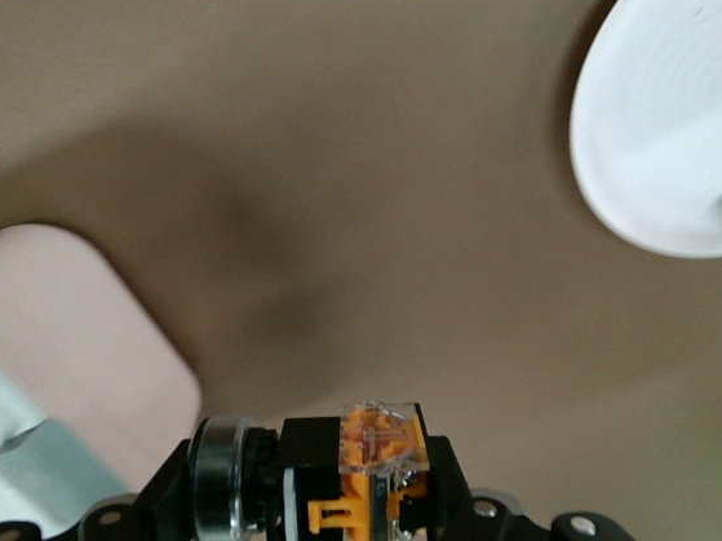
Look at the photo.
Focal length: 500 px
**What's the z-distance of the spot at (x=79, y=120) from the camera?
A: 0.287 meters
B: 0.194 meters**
A

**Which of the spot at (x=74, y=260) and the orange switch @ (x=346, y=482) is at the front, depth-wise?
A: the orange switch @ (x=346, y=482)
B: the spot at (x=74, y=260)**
A

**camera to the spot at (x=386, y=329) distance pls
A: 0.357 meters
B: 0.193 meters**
A

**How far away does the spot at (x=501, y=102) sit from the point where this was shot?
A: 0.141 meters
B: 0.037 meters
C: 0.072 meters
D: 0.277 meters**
D

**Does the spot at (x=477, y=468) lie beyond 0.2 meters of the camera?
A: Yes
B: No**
A

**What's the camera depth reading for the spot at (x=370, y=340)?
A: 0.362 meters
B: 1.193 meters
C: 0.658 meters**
A

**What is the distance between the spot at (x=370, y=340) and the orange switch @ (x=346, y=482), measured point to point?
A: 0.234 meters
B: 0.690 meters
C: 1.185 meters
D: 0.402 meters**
A

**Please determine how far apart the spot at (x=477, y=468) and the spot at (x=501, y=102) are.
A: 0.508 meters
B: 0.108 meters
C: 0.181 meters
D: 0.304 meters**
D

